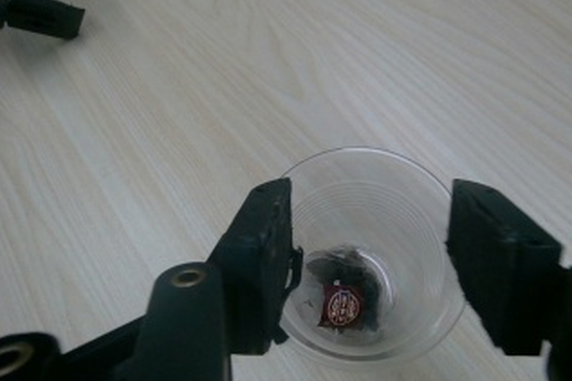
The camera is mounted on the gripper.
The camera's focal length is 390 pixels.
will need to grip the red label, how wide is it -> 1.8 centimetres
